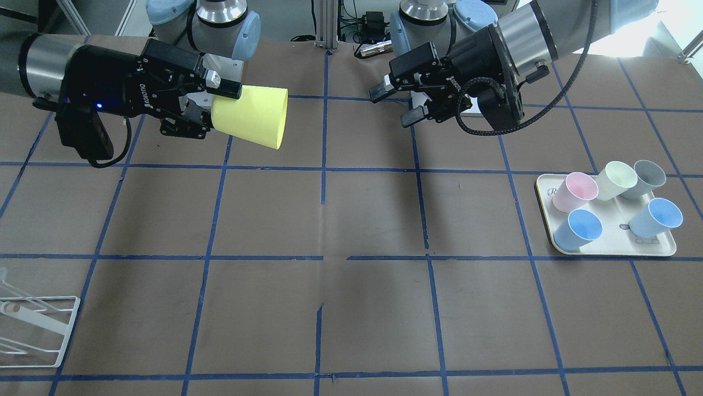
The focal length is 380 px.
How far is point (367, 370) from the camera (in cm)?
74.3
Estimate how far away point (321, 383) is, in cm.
72.4
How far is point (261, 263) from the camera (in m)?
0.837
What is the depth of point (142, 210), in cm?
89.4
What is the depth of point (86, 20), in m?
2.455
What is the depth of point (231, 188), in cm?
93.5
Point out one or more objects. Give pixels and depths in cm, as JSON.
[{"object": "beige plastic tray", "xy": [578, 220], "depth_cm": 87.3}, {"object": "white wire cup rack", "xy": [35, 331], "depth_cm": 74.1}, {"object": "pink cup", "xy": [576, 188], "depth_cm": 92.2}, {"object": "blue cup on tray", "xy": [656, 218], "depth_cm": 88.0}, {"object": "blue cup off tray corner", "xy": [581, 227], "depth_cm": 87.5}, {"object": "grey cup", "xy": [650, 177], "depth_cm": 93.4}]
